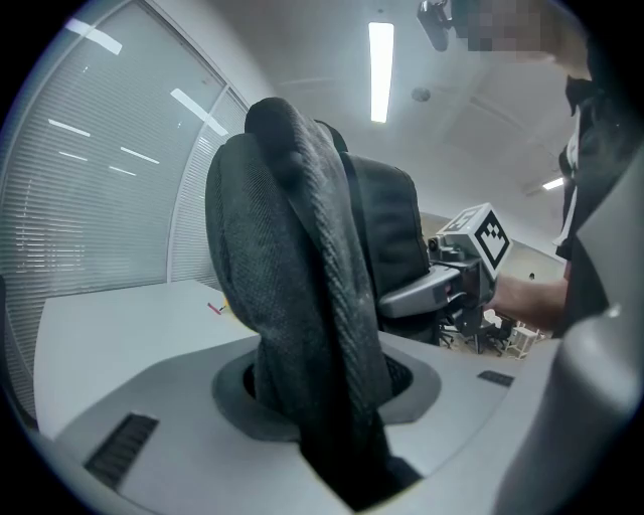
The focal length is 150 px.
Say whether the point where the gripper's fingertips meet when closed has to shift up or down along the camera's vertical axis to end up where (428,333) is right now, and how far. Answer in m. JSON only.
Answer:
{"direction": "down", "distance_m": 0.035}

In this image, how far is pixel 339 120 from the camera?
7.270 feet

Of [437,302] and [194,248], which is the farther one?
[194,248]

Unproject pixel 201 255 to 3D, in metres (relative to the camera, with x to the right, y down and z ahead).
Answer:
(-0.988, -0.005, 1.043)

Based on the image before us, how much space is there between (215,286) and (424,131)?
395.9 centimetres

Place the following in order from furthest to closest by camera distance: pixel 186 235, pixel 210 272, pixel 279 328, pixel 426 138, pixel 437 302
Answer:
1. pixel 426 138
2. pixel 210 272
3. pixel 186 235
4. pixel 437 302
5. pixel 279 328

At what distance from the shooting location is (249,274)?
0.065m

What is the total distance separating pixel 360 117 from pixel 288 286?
3357 millimetres

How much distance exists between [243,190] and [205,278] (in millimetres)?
1435

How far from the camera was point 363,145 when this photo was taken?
2280mm

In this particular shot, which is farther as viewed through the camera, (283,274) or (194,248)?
(194,248)

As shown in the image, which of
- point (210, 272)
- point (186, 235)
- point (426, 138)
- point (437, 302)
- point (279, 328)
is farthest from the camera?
point (426, 138)

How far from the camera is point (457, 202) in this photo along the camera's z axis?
2.204 metres

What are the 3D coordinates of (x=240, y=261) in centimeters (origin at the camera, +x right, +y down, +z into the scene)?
(-3.9, 0.2, 6.6)

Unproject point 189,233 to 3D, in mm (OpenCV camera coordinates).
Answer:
(-990, -169, 906)

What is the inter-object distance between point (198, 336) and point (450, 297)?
0.744 m

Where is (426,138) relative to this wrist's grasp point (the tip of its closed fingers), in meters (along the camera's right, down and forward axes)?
(1.886, -2.242, 1.948)

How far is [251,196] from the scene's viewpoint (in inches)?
2.57

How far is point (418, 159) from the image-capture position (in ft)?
7.157

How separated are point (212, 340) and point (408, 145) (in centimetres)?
345.1

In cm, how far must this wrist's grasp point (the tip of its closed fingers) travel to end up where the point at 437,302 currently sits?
11.7

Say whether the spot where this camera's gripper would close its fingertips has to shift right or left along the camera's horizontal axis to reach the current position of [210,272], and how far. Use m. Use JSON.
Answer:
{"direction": "left", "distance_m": 0.993}

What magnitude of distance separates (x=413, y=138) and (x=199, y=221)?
338.1 centimetres

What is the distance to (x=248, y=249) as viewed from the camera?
0.215 feet

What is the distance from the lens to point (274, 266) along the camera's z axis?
0.065 metres

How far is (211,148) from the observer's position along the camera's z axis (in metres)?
0.881

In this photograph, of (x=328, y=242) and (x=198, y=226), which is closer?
(x=328, y=242)
